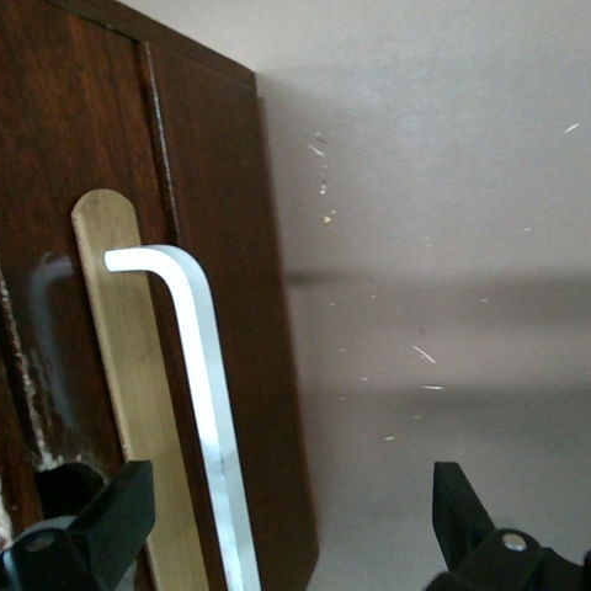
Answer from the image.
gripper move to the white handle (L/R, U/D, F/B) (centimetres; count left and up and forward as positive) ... (+3.9, +7.5, -0.2)
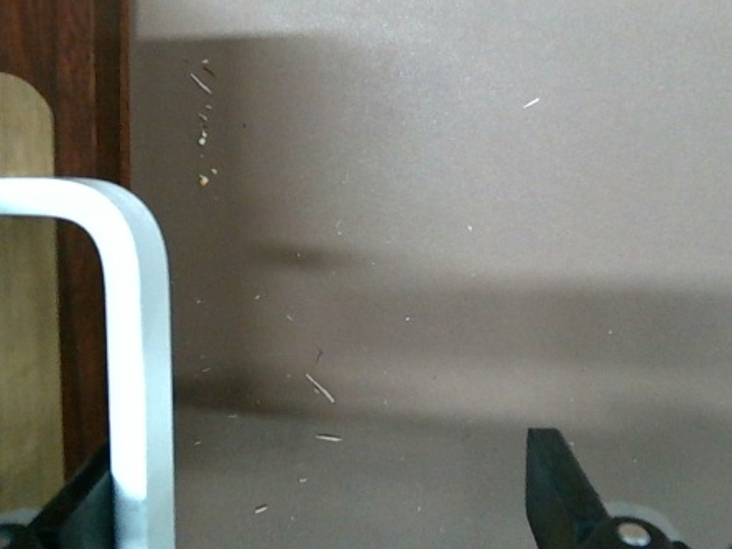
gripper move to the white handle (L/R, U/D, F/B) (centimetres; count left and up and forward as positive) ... (+3.8, +6.2, -4.1)
